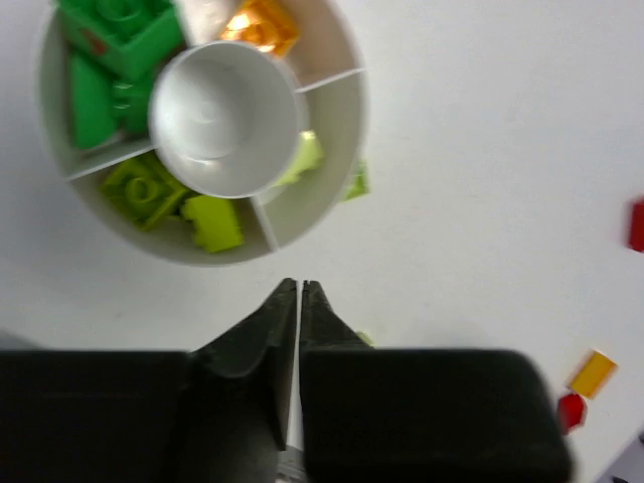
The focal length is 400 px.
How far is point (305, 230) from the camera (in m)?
0.217
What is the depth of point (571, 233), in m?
0.445
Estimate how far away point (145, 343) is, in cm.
30.9
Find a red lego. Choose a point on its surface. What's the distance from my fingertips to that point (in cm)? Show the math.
Where the fingertips would meet: at (300, 289), depth ≈ 14.9 cm
Red lego: at (636, 236), depth ≈ 47.6 cm
Ahead = object depth - fingertip depth = 47.6 - 14.9 = 32.7 cm
Right of the fingertips ≈ 39.8 cm
Down from the fingertips ≈ -2.7 cm
Distance = √(ahead² + right² + down²) = √(32.7² + 39.8² + (-2.7)²) = 51.6 cm
